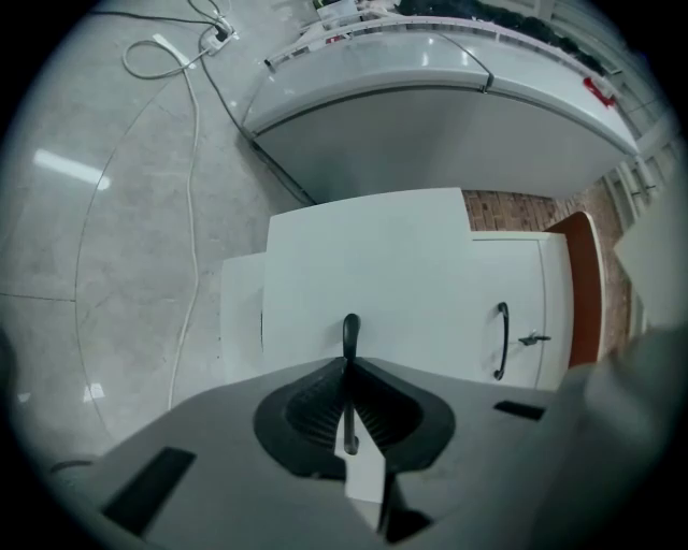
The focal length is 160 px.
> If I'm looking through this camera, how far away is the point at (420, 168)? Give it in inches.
20.4 inches
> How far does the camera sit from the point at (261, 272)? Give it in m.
0.308 meters
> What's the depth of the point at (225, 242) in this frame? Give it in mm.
349 millimeters
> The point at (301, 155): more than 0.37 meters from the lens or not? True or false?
true
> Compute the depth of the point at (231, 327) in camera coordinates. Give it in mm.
315 millimeters
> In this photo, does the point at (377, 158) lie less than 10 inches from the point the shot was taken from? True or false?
false
